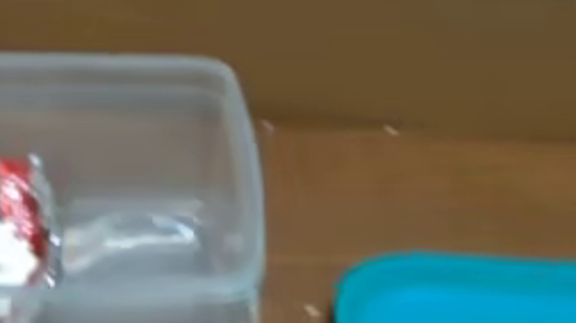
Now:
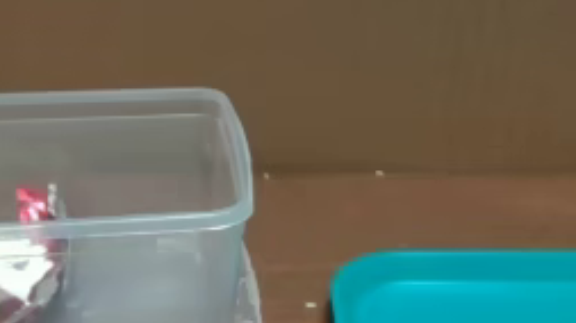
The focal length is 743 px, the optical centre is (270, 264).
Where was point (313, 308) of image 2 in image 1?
[313, 316]
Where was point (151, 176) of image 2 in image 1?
[145, 148]
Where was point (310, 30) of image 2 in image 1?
out of view
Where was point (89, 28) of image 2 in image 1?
out of view
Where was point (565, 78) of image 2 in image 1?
out of view
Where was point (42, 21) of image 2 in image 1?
out of view
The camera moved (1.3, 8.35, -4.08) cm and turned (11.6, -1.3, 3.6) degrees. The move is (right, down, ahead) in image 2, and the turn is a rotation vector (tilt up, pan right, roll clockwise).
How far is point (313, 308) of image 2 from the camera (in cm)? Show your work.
Same point in image 1: (313, 316)
Lens distortion: small
With the camera's turn undone = (313, 316) rotated by (-11.6, 1.3, -3.6) degrees = (340, 468)
Disparity in y = 468 - 308 = 160 px
Pixels from centre = 468 - 264 = 204 px
Depth = (focal length · move down - pixels from centre · move ahead) / disparity = (743 · 8.35 - 204 · (-4.08)) / 160 = (6204.05 - (-832.32)) / 160 = 7036.37 / 160 = 44.0 cm
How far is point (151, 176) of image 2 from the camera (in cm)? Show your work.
Same point in image 1: (145, 148)
Lens distortion: small
With the camera's turn undone = (145, 148) rotated by (-11.6, 1.3, -3.6) degrees = (161, 307)
Disparity in y = 307 - 176 = 131 px
Pixels from centre = 307 - 264 = 43 px
Depth = (focal length · move down - pixels from centre · move ahead) / disparity = (743 · 8.35 - 43 · (-4.08)) / 131 = (6204.05 - (-175.44)) / 131 = 6379.49 / 131 = 48.7 cm
